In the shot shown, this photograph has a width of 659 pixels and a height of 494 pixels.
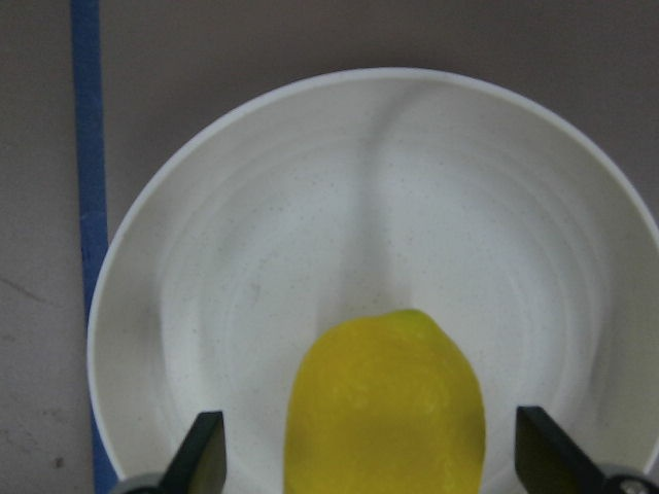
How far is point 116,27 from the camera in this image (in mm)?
166

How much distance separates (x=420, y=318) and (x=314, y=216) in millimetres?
54

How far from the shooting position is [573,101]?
0.169 metres

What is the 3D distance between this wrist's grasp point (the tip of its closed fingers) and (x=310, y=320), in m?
0.042

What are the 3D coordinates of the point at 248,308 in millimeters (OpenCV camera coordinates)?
(-31, 23, 181)

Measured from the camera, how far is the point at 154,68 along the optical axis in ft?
0.552

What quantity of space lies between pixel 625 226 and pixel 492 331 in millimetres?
58

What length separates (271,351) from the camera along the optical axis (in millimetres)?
184

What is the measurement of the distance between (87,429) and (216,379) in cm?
6.1

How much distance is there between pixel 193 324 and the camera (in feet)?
0.591

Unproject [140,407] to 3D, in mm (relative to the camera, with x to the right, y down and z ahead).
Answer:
(-70, 59, 175)

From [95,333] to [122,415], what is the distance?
0.109ft

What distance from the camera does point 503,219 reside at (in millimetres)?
172

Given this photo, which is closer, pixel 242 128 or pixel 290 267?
pixel 242 128

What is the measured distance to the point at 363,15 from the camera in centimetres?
16.5

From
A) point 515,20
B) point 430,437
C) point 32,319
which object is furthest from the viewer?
point 32,319

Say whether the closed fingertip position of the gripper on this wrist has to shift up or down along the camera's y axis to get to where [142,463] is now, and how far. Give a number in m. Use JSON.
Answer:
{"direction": "down", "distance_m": 0.021}

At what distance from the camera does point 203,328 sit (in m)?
0.181

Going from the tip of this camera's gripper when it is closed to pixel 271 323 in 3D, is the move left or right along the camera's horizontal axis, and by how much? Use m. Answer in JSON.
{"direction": "left", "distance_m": 0.035}

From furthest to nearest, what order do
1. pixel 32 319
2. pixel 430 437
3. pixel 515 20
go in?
pixel 32 319 > pixel 515 20 > pixel 430 437

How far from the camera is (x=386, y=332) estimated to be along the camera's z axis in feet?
0.465

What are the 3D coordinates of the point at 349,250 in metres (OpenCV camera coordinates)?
(0.007, 0.001, 0.176)

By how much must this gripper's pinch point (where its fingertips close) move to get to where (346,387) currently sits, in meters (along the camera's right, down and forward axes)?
(-0.008, -0.018, -0.024)

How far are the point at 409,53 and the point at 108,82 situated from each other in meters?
0.106

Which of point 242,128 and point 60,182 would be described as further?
point 60,182

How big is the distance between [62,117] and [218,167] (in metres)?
0.065

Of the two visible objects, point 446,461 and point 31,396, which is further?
point 31,396
